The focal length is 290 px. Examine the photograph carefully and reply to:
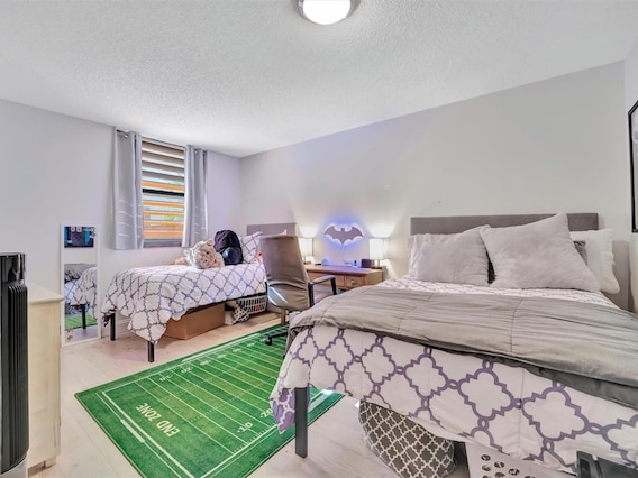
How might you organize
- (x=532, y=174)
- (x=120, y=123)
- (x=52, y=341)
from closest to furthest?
(x=52, y=341)
(x=532, y=174)
(x=120, y=123)

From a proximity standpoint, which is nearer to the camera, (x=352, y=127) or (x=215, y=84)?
(x=215, y=84)

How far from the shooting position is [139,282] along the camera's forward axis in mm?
2766

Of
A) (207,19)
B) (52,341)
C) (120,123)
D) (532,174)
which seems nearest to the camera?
(52,341)

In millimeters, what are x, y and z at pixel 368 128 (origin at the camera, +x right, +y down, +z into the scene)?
(594, -1321, 3510)

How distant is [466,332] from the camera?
3.37 feet

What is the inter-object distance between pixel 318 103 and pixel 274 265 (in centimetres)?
165

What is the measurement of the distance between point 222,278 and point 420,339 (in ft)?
8.41

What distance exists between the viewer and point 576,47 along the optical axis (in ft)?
6.85

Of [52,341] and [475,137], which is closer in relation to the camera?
[52,341]

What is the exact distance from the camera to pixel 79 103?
8.94 ft

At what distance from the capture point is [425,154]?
3.14m

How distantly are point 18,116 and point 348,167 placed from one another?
3377 millimetres

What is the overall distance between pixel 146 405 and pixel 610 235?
3400 mm

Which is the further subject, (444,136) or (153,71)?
(444,136)

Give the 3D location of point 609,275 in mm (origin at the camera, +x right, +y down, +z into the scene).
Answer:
(2001, 253, 2066)

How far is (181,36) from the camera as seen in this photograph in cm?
186

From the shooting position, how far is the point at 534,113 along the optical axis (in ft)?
8.51

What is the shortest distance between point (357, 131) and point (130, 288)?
3046mm

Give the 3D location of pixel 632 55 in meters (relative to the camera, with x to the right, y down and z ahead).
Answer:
(2.18, -1.27, 2.08)

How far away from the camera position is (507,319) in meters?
1.13

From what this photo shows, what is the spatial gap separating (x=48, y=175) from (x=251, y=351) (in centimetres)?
270

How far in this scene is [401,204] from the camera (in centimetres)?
330
